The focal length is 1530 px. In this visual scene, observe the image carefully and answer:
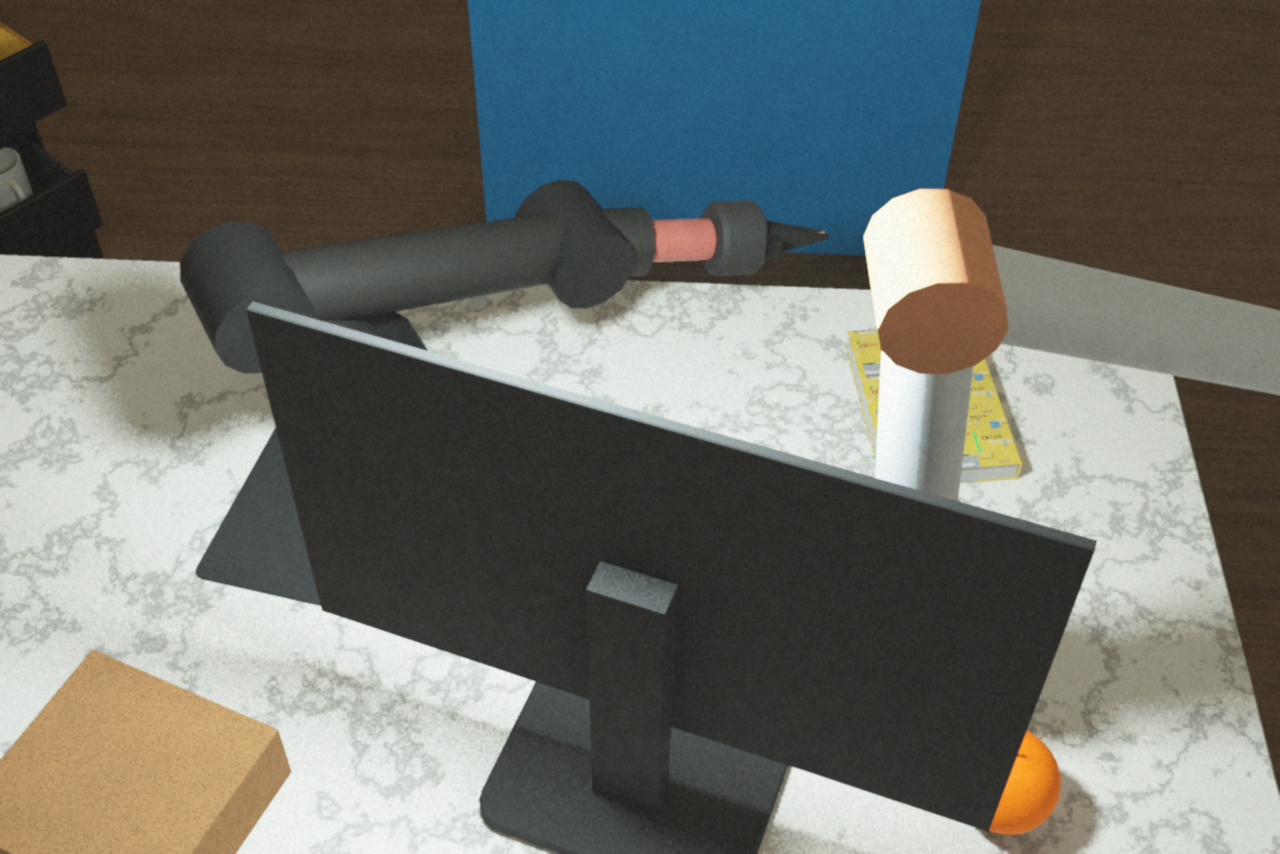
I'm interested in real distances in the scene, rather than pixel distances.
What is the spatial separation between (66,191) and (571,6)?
33.41 inches

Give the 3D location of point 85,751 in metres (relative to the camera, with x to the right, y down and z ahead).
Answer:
(-0.423, 0.247, 1.166)

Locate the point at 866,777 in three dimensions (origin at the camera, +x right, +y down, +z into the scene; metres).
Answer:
(0.163, 0.252, 1.098)

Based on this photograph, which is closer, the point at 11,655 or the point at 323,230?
the point at 11,655

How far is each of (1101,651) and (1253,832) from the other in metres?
0.189

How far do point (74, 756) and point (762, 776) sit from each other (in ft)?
1.742

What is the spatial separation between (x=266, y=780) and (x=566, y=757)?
0.235m

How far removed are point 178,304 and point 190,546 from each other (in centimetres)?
32.4

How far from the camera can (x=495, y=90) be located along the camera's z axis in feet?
8.007

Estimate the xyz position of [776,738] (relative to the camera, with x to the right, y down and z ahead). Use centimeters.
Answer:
(9.9, 22.5, 110.5)

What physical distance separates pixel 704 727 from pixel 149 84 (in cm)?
228.4

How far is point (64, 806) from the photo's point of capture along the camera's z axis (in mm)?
1135

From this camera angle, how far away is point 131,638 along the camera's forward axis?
4.312ft

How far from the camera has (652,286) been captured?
161.6cm

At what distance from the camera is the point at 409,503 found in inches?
41.70

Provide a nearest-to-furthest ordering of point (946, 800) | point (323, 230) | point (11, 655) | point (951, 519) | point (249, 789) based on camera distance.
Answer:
point (951, 519) → point (946, 800) → point (249, 789) → point (11, 655) → point (323, 230)

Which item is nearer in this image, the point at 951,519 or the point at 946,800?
the point at 951,519

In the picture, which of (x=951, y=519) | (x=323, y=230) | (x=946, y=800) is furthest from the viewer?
(x=323, y=230)

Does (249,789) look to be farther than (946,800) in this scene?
Yes

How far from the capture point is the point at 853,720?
41.42 inches

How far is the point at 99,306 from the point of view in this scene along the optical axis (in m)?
1.588

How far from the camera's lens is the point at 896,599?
94.0 centimetres

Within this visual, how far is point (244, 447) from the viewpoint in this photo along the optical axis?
1.461 m
